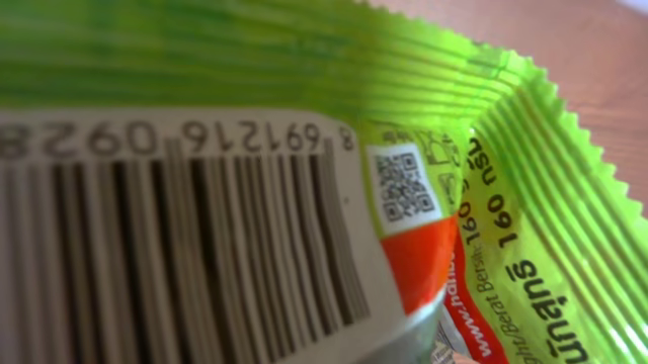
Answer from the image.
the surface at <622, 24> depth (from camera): 0.316 m
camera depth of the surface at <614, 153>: 0.348 m
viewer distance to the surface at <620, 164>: 0.352 m
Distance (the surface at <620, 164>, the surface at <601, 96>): 0.080 m
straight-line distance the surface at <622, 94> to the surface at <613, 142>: 0.049 m
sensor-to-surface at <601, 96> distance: 0.332 m
